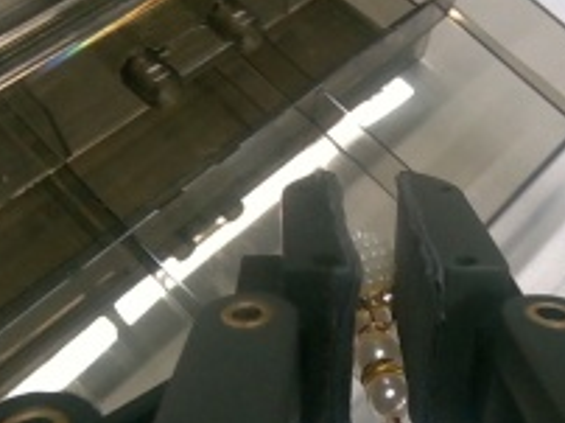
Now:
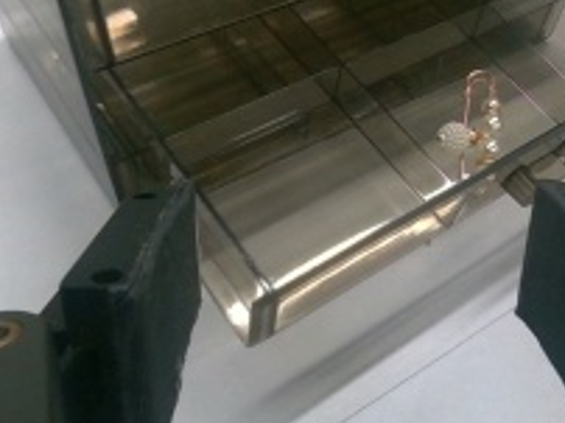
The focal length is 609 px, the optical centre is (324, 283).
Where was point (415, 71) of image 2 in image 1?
[259, 159]
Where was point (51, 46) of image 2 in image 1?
out of view
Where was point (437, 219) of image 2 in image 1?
out of view
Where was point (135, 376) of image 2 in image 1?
on the gripper
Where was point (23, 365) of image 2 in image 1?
on the gripper
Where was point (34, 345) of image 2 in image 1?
on the gripper
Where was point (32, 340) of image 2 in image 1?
on the gripper
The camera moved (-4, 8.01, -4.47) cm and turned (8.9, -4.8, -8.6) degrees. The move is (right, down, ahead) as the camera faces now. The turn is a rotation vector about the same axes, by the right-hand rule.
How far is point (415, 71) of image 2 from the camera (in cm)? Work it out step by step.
In image 1: (259, 159)
Lens distortion: small
With the camera's turn undone = (259, 159) rotated by (-8.9, 4.8, 8.6) degrees = (323, 251)
Disparity in y = 251 − 71 = 180 px
Pixels from centre = 251 − 283 = -32 px
Depth = (focal length × move down − pixels from centre × move ahead) ÷ disparity = (609 × 8.01 − (-32) × (-4.47)) ÷ 180 = (4878.09 − 143.04) ÷ 180 = 4735.05 ÷ 180 = 26.3 cm
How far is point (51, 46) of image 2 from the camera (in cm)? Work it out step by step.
In image 1: out of view, so can't triangulate
Depth by eye ≈ 18.4 cm
